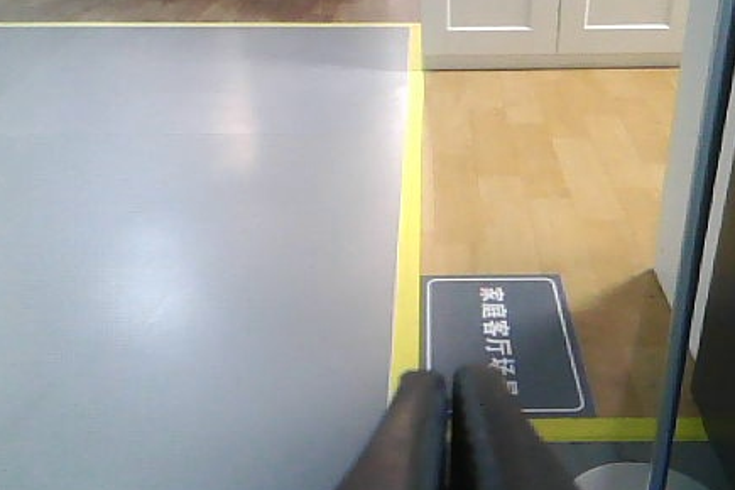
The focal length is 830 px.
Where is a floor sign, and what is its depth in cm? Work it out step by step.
Position in the image: (500, 340)
Opposite edges: (423, 345), (577, 345)
Size in the image = 577 - 423 = 154 px
Real size ≈ 29.0 cm
Depth = focal length · real size / size in the image = 830 · 29.0 / 154 = 156.3 cm
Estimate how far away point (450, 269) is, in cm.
181.7
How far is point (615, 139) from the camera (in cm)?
238.9
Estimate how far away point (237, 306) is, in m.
1.697
